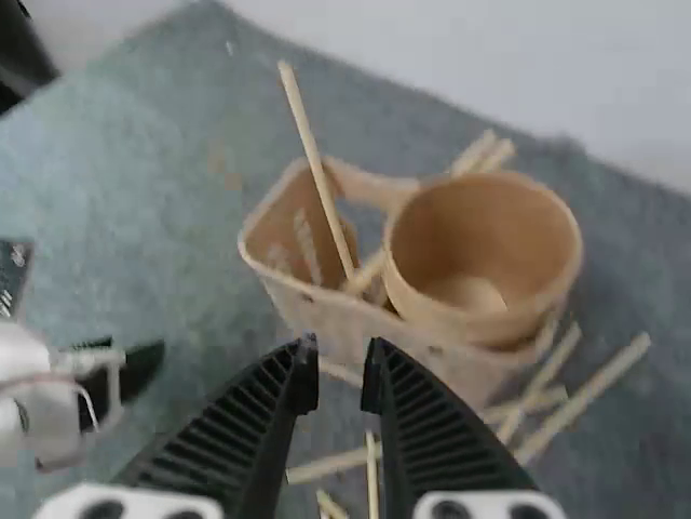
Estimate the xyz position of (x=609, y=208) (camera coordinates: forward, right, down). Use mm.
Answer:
(407, 210, -43)

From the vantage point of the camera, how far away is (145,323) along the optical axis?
0.393m

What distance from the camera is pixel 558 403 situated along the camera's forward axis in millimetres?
331

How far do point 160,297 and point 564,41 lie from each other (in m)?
0.382

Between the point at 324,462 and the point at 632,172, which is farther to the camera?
the point at 632,172

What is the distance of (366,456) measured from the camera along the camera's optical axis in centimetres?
32.8

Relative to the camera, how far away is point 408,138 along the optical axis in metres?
0.470

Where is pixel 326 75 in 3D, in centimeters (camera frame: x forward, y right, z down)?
(53.0, -3.3, -20.1)

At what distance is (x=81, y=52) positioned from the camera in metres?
0.909

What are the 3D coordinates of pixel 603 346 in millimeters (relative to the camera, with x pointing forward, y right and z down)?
(348, 175, 61)

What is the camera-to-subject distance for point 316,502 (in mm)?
317

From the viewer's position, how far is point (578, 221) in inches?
15.88

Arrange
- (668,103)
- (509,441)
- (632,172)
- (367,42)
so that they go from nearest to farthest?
(509,441)
(668,103)
(632,172)
(367,42)

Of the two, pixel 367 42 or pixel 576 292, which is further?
pixel 367 42

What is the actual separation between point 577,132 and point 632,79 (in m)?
0.067

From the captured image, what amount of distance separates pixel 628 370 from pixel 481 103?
0.270m

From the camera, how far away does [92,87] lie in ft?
1.808

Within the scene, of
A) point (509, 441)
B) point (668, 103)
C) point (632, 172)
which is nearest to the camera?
point (509, 441)

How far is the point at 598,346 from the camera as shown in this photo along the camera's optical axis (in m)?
0.348

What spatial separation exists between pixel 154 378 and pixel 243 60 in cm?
36.7

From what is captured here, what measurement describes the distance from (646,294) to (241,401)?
1.175 ft

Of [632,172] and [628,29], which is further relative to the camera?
[632,172]

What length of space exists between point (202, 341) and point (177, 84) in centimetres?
31.2
